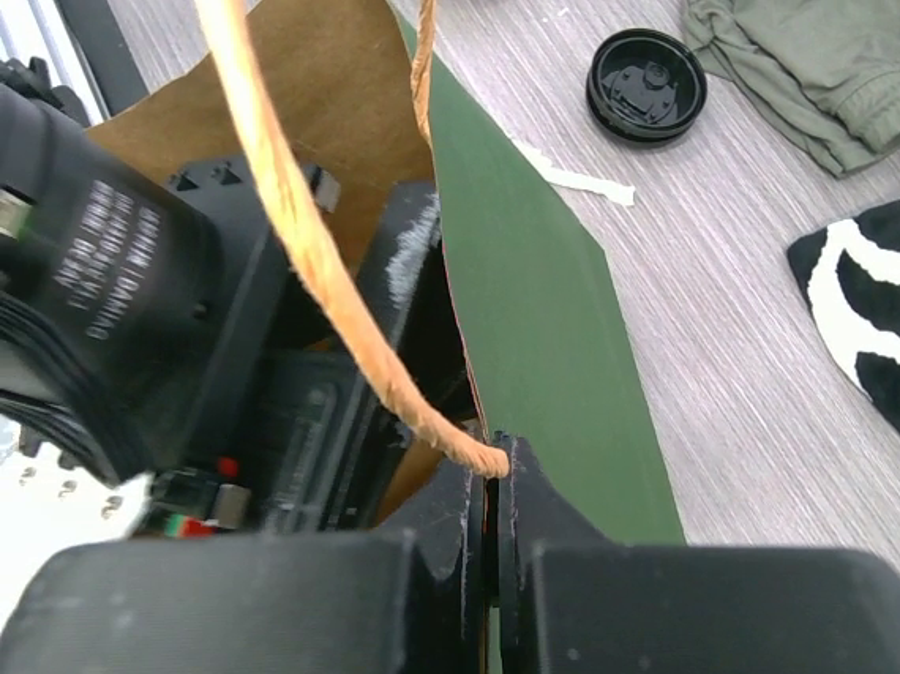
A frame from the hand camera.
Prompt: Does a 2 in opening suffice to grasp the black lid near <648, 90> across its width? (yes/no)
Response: no

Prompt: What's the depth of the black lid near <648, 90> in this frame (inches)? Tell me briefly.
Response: Looking through the camera, the black lid near <648, 90> is about 18.8 in away.

